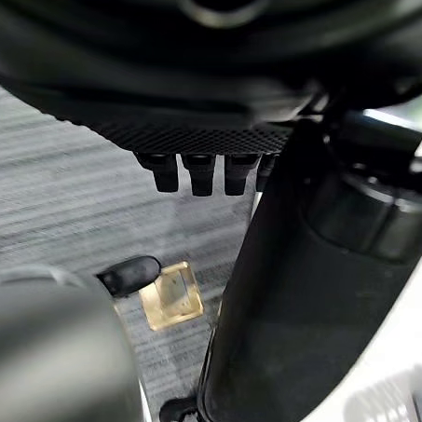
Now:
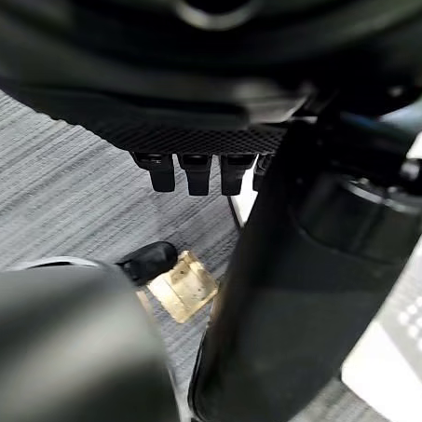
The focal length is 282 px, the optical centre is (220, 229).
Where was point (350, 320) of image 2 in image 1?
on the gripper
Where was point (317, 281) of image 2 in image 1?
on the gripper
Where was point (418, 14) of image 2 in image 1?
on the gripper
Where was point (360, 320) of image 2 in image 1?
on the gripper
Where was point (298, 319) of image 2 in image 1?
on the gripper
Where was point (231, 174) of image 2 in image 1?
on the gripper
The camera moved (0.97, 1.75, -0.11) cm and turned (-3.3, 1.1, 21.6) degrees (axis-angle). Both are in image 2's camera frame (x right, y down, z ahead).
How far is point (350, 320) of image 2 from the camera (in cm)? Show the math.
Same point in image 1: it moves with the camera, so can't triangulate
Estimated depth ≈ 5.9 cm
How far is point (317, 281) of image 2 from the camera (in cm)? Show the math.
Same point in image 1: it moves with the camera, so can't triangulate
Estimated depth ≈ 5.5 cm
